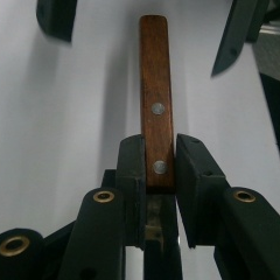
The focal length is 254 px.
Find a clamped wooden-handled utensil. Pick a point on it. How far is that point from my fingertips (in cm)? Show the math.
Where the fingertips would meet: at (158, 156), depth ~ 11.4 cm
Clamped wooden-handled utensil: at (156, 99), depth ~ 10.9 cm
Ahead = object depth - fingertip depth = 10.9 - 11.4 = -0.5 cm
Right of the fingertips ~ -0.1 cm
Down from the fingertips ~ -2.5 cm
Straight-line distance = sqrt(ahead**2 + right**2 + down**2) = sqrt((-0.5)**2 + (-0.1)**2 + (-2.5)**2) = 2.6 cm
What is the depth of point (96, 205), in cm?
6.6
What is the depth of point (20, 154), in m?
0.161
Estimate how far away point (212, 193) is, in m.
0.073
